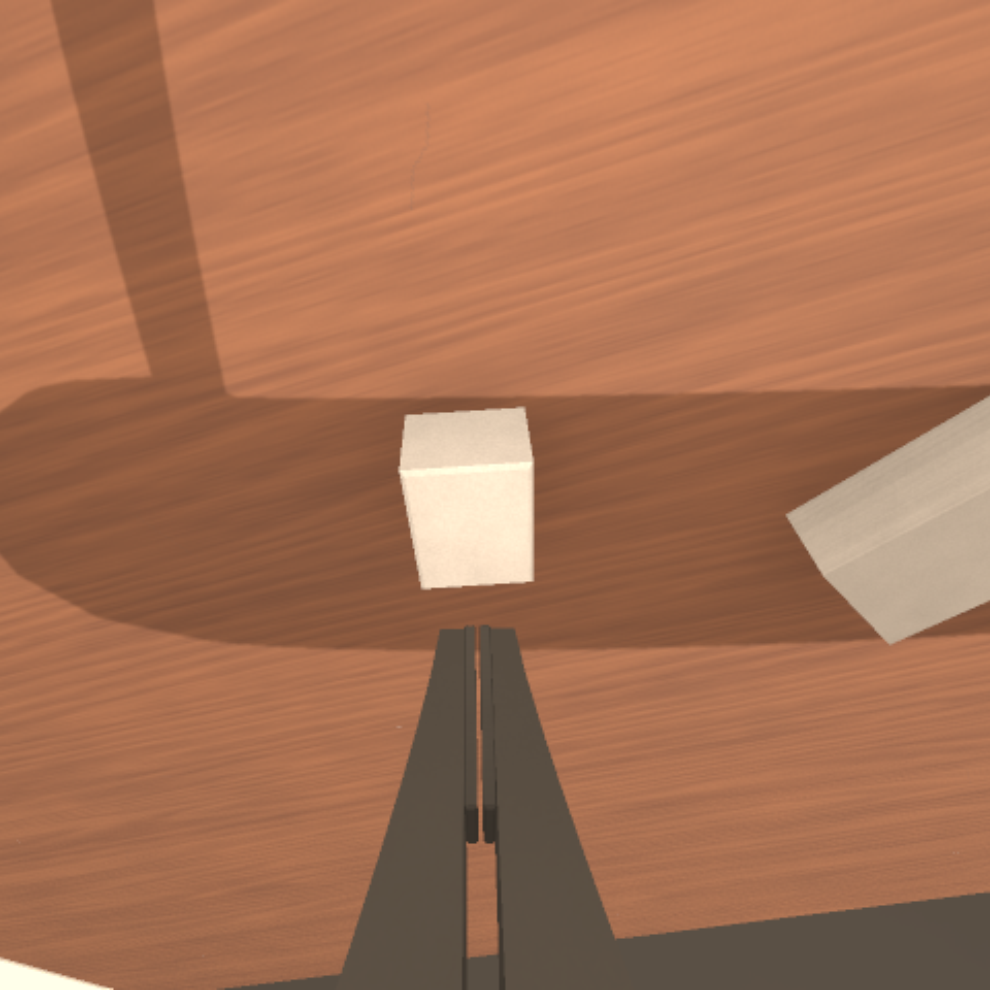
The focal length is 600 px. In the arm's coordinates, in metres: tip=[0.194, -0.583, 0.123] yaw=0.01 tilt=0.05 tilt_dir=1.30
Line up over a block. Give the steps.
Block: at (469, 496)
Going straight down, the gripper lands at: (473, 527)
Gap right in the image ≈ -0.001 m
Gap up in the image ≈ 0.010 m
Image right, in the arm's axes = (cos(yaw), sin(yaw)) = (cos(0.01), sin(0.01)) = (1.000, 0.010)
Image up, in the arm's axes = (-sin(yaw), cos(yaw)) = (-0.010, 1.000)
Move = gap right × image right + gap up × image up = -0.001 × (1.000, 0.010) + 0.010 × (-0.010, 1.000) = (-0.001, 0.010) m
New position = tip + move = (0.194, -0.583) + (-0.001, 0.010) = (0.193, -0.573) m
Length of the move = √((-0.001)² + 0.010²) = 0.010 m
Lined up to begin with (within 0.02 m)? 0.010 < 0.02, so yes
